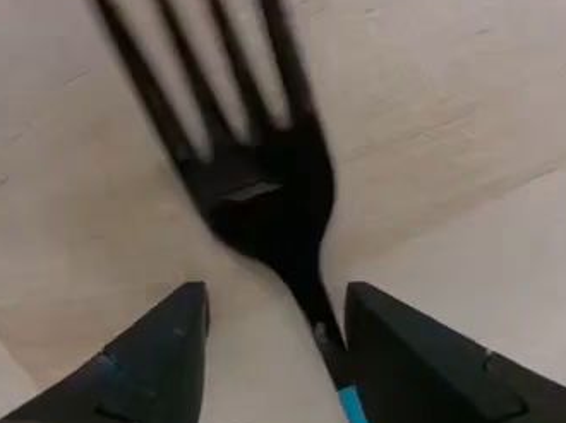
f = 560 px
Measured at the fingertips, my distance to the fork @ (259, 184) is 3.0 centimeters.
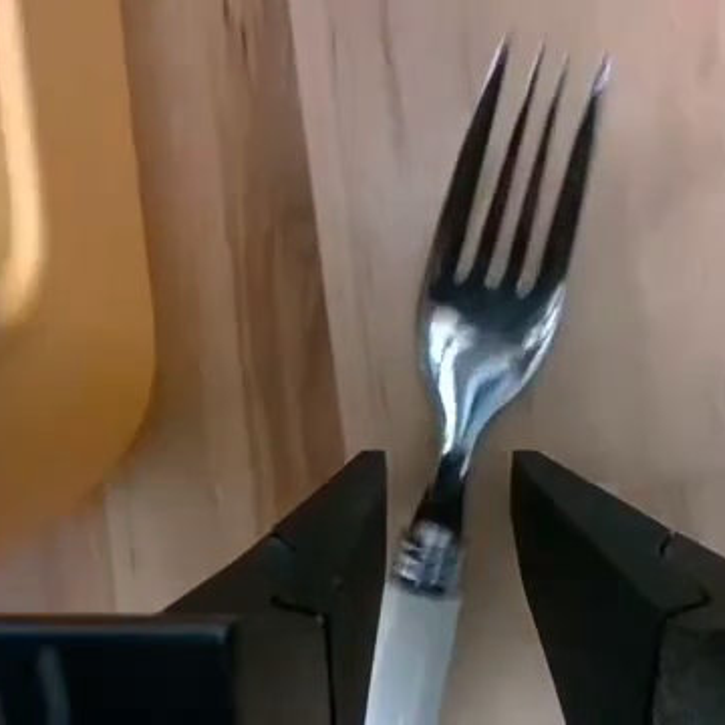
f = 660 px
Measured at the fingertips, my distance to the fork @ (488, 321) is 2.8 centimeters.
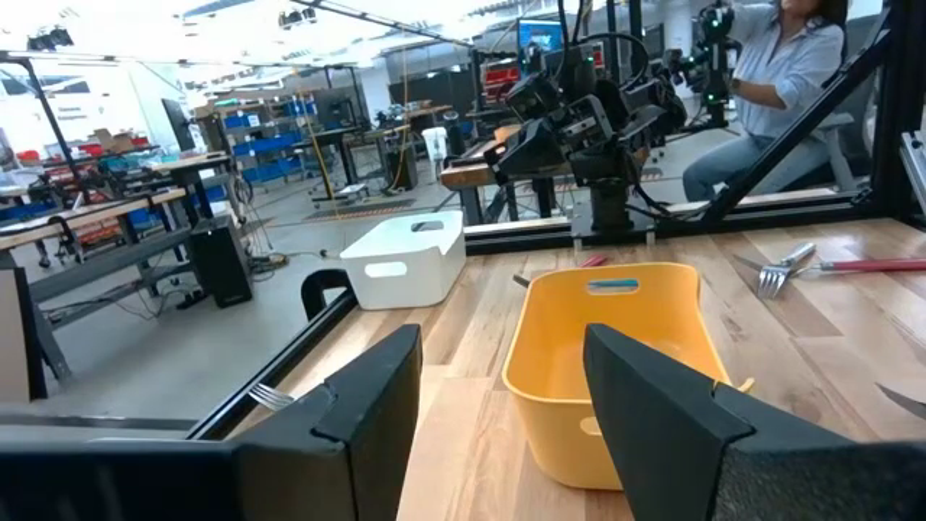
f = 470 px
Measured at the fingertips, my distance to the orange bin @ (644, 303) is 35.9 centimeters.
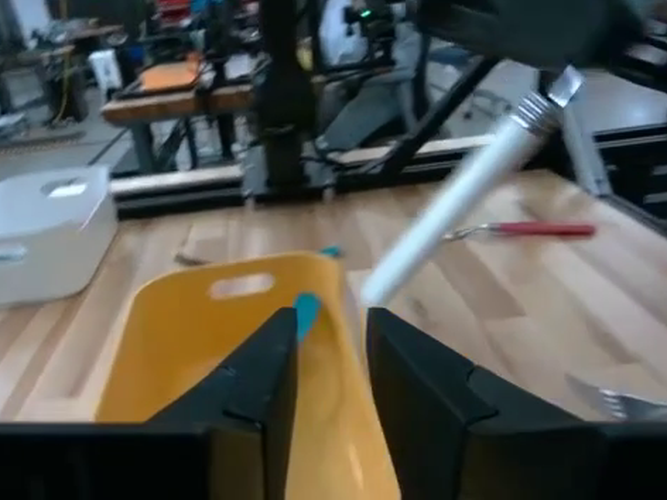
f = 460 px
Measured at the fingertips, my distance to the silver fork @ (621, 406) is 27.2 centimeters.
